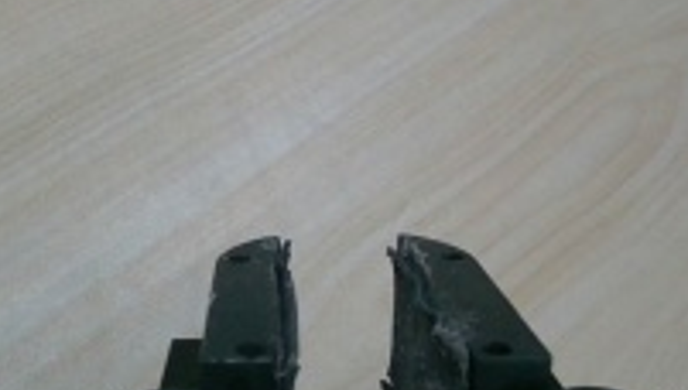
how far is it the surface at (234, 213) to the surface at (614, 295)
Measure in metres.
0.097 meters
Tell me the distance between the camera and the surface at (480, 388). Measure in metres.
0.075 meters
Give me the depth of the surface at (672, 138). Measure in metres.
0.221 meters
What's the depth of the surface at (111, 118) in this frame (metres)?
0.176 meters
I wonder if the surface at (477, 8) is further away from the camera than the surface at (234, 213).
yes
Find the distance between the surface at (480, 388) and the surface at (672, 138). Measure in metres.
0.169 meters
